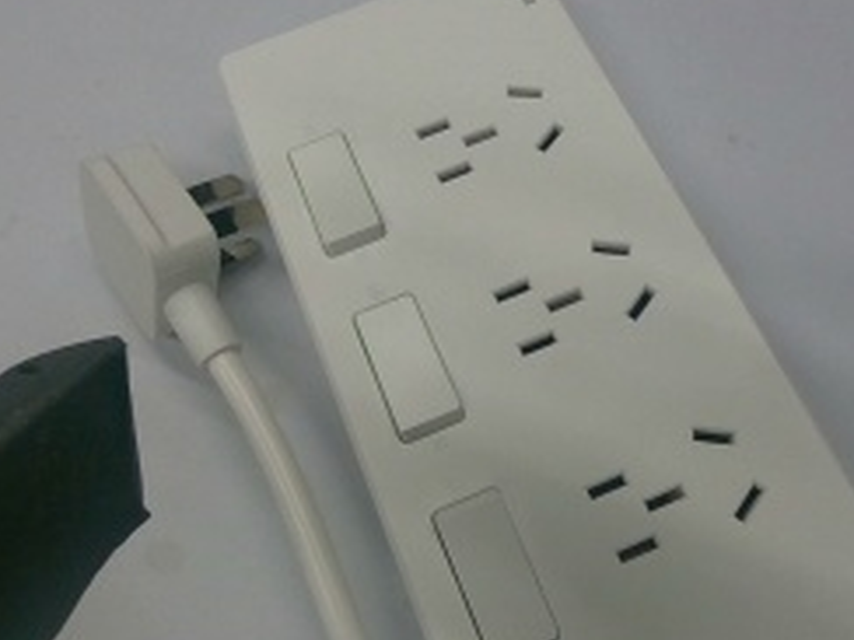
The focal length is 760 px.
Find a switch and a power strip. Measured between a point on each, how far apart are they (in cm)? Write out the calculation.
Switch: pixel (327, 173), depth: about 17.2 cm
Power strip: pixel (659, 585), depth: about 13.9 cm
Offset in the image plane: about 10.5 cm
Depth offset = 17.2 - 13.9 = 3.3 cm
Total distance = sqrt(offset in the image plane^2 + depth offset^2) = sqrt(10.5^2 + 3.3^2) = 11.0 cm
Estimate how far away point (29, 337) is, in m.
0.19
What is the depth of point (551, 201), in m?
0.17
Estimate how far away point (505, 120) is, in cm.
17.6
